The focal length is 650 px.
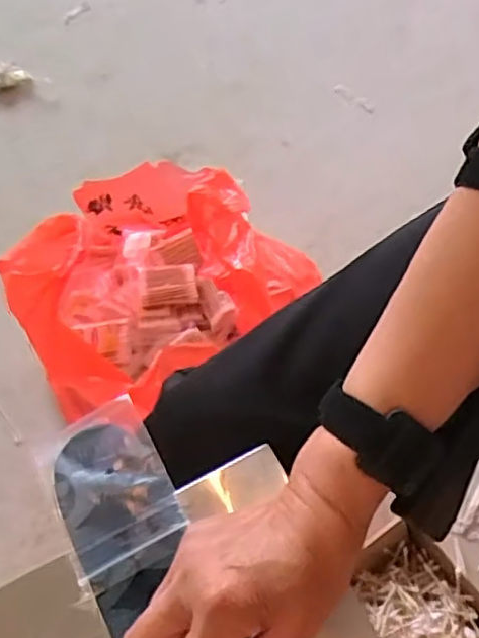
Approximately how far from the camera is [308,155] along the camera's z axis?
1107 mm

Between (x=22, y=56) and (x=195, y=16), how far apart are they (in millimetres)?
356

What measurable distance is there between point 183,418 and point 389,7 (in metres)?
1.13

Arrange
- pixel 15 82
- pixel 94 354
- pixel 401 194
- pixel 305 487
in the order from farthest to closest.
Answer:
pixel 15 82 > pixel 401 194 > pixel 94 354 > pixel 305 487

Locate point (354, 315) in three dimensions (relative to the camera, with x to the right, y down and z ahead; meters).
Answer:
(0.070, -0.002, 0.385)

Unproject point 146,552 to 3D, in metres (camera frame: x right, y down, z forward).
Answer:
(-0.051, 0.129, 0.361)

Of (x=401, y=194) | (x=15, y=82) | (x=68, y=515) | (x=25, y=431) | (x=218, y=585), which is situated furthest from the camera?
(x=15, y=82)

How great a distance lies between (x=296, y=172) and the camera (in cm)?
108.7

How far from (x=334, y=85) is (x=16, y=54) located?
0.64 meters

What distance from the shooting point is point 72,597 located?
14.02 inches

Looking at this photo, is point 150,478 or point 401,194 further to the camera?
point 401,194

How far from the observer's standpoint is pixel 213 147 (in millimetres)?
1093

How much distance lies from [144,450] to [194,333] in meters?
0.42

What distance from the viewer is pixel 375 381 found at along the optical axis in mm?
311

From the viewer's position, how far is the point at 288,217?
3.377ft

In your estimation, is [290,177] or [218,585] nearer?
[218,585]

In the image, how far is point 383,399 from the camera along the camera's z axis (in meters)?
0.31

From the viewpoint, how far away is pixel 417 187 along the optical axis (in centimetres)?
103.5

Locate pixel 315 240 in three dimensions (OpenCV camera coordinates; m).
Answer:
(0.119, -0.122, 1.007)

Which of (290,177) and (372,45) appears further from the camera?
(372,45)

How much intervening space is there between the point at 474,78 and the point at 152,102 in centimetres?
56.7

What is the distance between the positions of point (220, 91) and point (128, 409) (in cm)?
85.1

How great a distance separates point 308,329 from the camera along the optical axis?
0.39m
